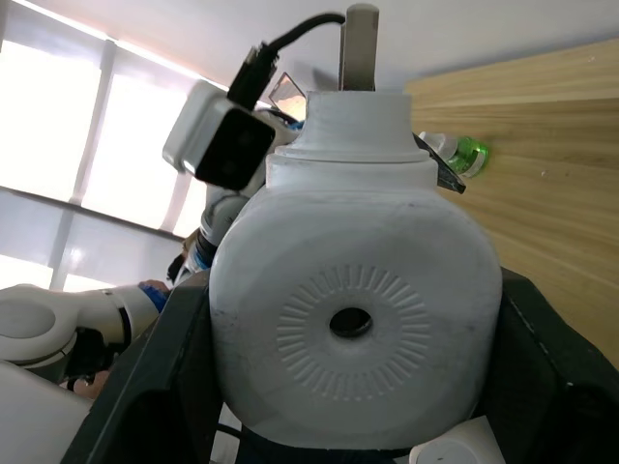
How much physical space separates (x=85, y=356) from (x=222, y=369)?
263 millimetres

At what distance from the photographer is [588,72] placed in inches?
12.88

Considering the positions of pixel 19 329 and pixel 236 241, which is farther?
pixel 19 329

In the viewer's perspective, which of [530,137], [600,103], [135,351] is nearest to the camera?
[135,351]

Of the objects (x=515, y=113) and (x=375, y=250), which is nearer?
(x=375, y=250)

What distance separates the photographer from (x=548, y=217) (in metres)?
0.319

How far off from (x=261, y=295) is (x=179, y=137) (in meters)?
0.140

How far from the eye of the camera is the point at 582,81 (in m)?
0.329

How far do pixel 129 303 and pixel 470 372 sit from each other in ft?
1.000

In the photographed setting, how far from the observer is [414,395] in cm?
7.6

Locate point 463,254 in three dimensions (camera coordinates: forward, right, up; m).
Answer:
(0.068, 0.028, -0.004)

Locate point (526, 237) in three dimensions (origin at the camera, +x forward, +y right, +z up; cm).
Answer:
(33.4, 19.3, -0.4)

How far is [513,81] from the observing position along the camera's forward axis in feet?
1.357

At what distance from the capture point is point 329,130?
2.89 inches

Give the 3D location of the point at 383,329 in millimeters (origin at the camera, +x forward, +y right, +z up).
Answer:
(73, 14, -19)

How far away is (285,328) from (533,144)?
1.232 feet

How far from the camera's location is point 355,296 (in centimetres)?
7.1

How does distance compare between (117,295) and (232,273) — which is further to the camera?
(117,295)

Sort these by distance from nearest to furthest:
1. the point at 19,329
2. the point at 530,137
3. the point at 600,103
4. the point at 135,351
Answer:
the point at 135,351 → the point at 19,329 → the point at 600,103 → the point at 530,137

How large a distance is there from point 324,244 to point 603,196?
12.04 inches

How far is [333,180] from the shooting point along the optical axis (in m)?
0.072

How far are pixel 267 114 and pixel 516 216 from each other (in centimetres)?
26.3

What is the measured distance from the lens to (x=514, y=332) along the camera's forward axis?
0.227 ft
